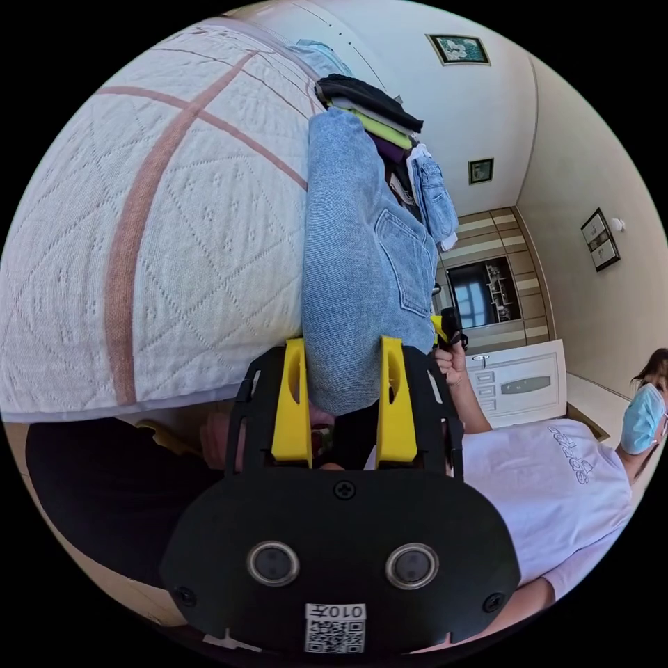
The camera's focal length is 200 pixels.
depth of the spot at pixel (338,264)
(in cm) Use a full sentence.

The range from the camera to the spot at pixel (338,264) is 14.5 cm.

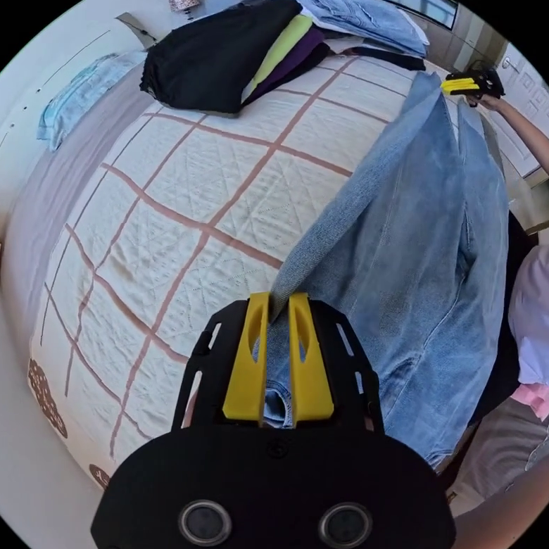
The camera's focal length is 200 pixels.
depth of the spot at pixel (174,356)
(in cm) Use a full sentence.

The range from the camera to the spot at pixel (174,356) is 28.7 cm.

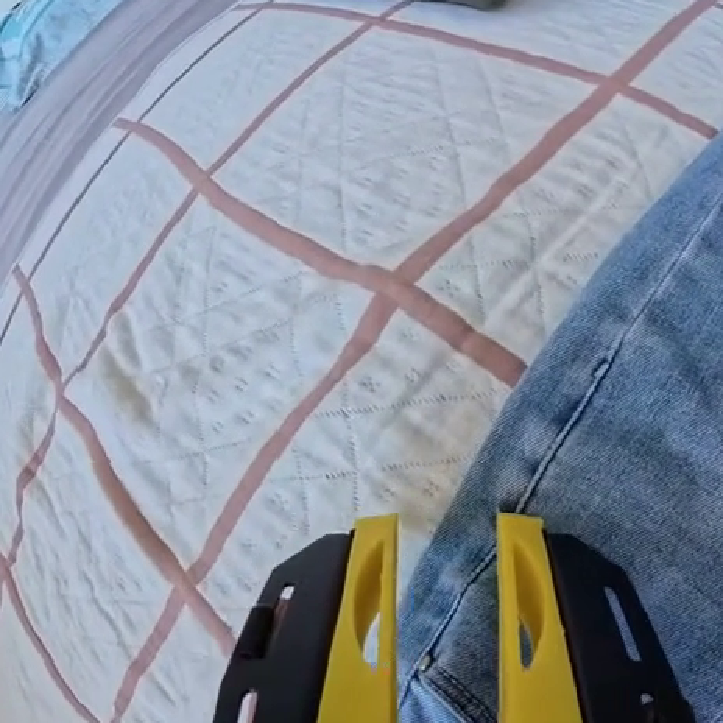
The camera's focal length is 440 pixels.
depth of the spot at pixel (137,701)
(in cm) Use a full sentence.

The range from the camera to the spot at pixel (137,701) is 23.2 cm.

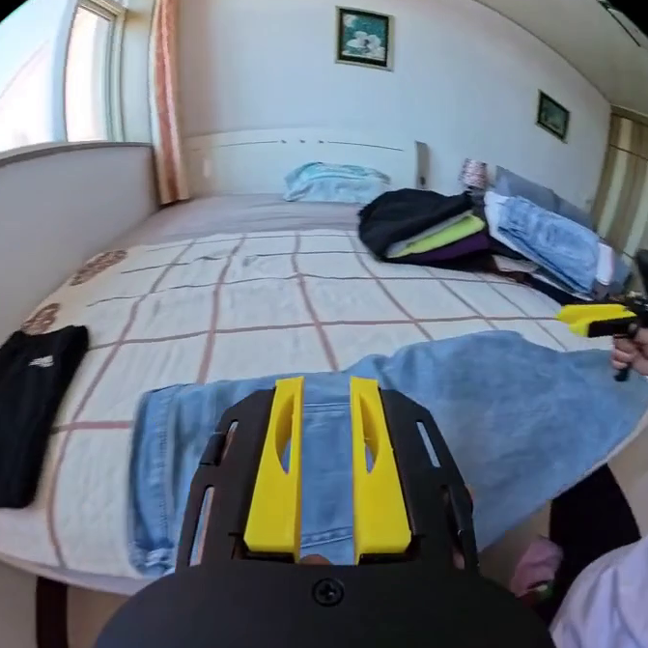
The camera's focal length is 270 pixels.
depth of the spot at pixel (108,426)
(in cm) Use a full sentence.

The range from the camera to the spot at pixel (108,426) is 30.9 cm.

